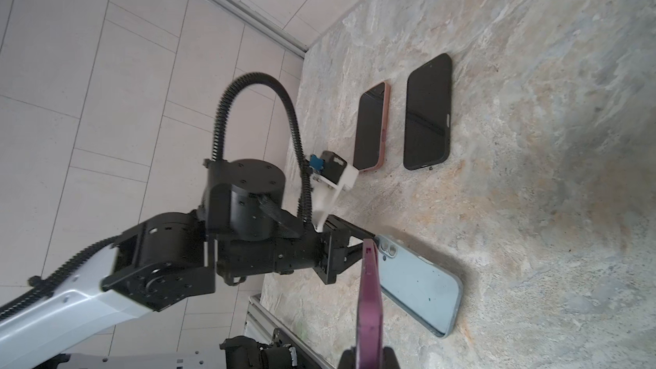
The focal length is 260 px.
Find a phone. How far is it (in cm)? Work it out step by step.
Location: (430, 80)
Endpoints: (425, 166), (430, 60)
Size in pixels = √((430 − 425)² + (166 − 60)²) = 106 px
True size ≈ 15.3 cm
Distance from the camera = focal length × true size / size in pixels = 260 × 15.3 / 106 = 37.5 cm
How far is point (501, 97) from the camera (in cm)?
30.9
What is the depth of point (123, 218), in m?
0.607
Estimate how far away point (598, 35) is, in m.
0.248
